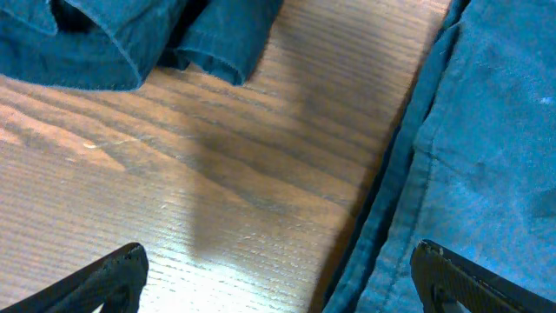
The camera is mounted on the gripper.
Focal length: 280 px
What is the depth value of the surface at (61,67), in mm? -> 143 millimeters.
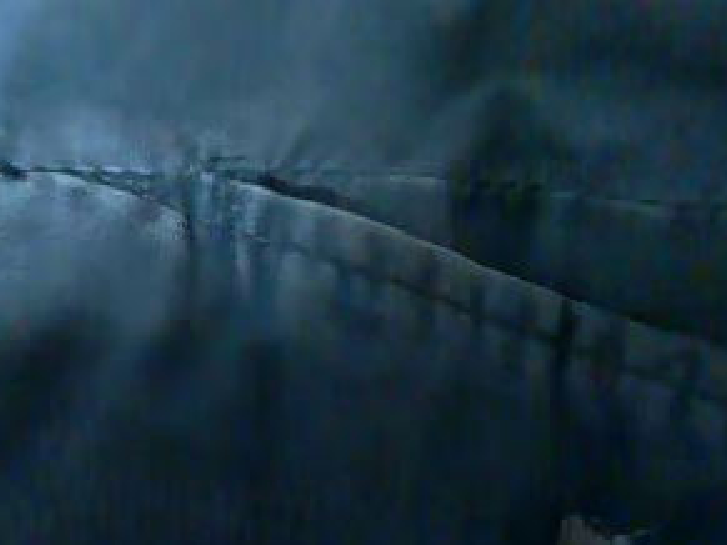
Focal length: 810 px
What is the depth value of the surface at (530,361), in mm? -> 99 millimeters.
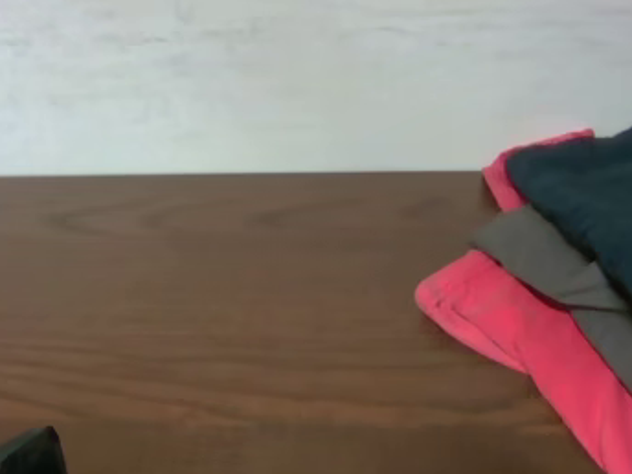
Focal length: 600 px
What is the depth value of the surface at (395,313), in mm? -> 403 millimeters.
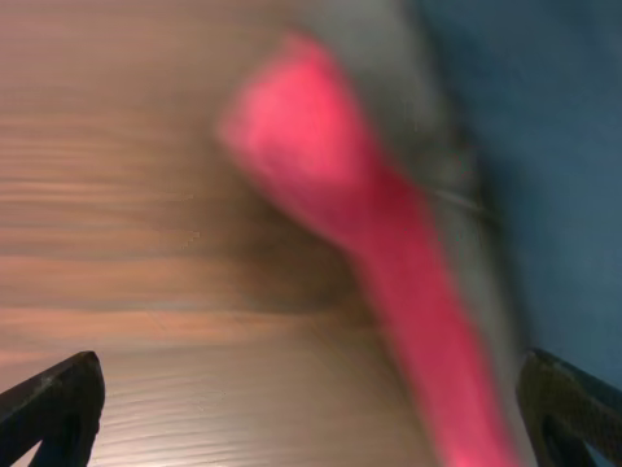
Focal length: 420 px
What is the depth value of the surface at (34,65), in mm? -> 221 millimeters.
